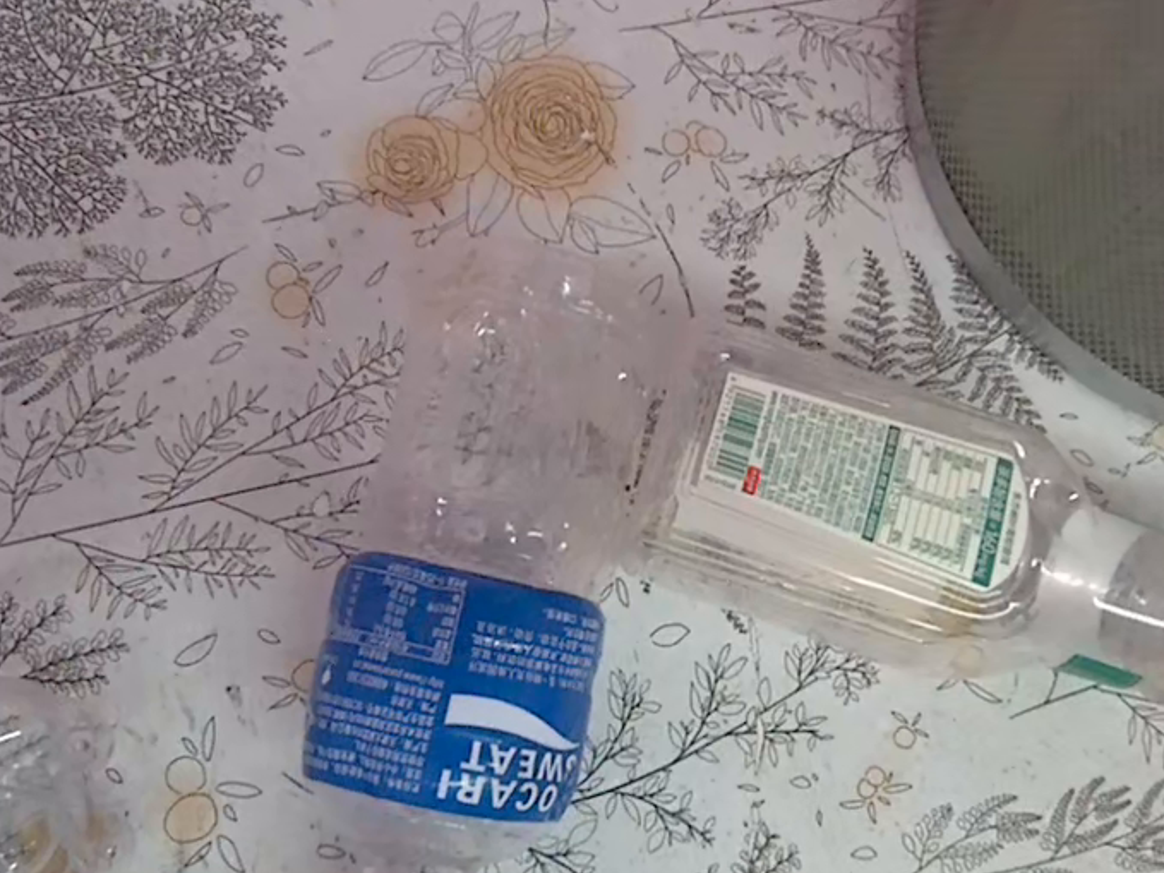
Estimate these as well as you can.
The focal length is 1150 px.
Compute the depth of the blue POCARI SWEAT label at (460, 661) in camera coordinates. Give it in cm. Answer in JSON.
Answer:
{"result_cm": 24.2}
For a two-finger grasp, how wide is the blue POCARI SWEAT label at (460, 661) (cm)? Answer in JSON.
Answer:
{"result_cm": 5.9}
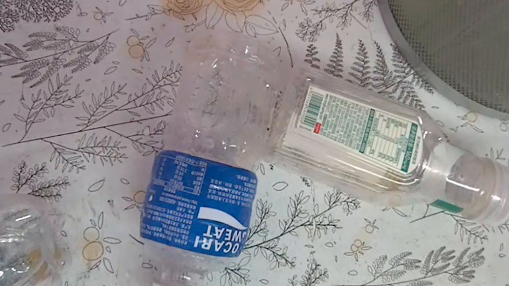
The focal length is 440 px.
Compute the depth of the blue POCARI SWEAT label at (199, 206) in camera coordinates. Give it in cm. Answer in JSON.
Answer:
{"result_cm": 23.9}
